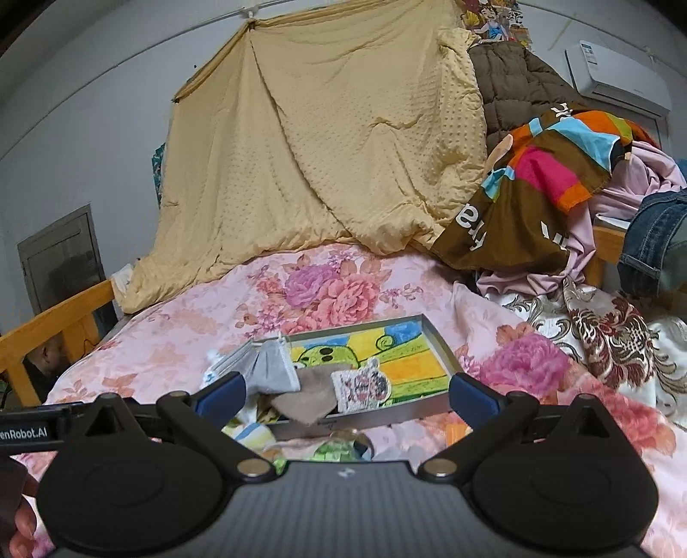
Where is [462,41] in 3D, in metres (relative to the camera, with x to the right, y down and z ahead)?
(0.339, -0.758, 0.666)

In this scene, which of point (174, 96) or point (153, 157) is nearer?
point (174, 96)

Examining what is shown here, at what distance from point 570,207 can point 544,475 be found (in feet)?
1.80

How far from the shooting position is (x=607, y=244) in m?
0.42

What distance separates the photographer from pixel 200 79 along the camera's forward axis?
1022 mm

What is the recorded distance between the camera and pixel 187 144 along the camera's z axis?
1065 mm

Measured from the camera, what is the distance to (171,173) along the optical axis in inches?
42.01

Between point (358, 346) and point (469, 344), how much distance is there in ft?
0.67

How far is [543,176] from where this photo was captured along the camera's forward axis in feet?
1.58

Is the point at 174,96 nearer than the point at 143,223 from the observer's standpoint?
Yes

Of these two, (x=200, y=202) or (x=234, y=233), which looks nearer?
(x=234, y=233)

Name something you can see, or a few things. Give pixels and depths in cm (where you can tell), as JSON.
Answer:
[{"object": "small patterned pouch", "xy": [362, 384], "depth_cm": 40.0}, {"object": "wooden rail", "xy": [56, 317]}, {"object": "tray", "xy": [438, 343], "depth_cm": 51.6}]

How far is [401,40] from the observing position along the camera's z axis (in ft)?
3.08

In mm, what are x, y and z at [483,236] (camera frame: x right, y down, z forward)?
(312, -142, 679)

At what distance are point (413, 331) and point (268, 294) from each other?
35.3cm

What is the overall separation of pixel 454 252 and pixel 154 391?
65.1 cm

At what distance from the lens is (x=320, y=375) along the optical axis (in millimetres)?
422

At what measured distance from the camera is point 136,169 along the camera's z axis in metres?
1.18
